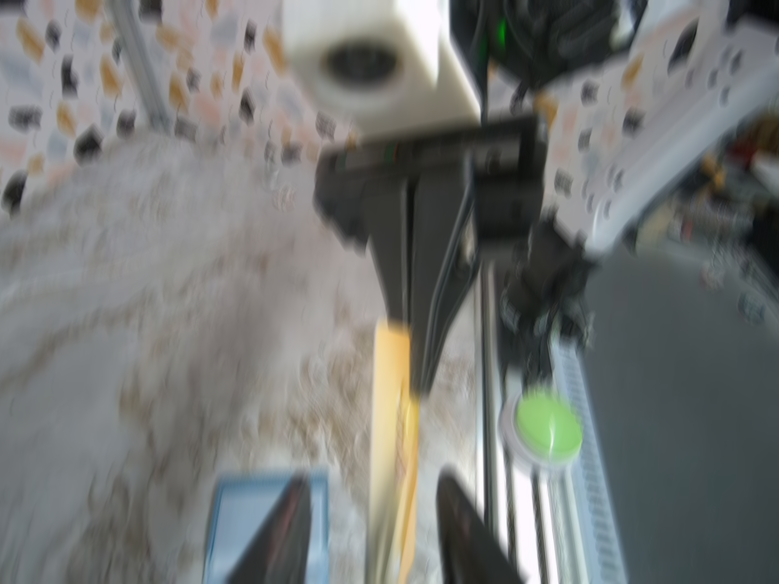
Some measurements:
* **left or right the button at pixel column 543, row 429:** Right.
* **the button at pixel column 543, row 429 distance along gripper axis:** 20.4 centimeters.
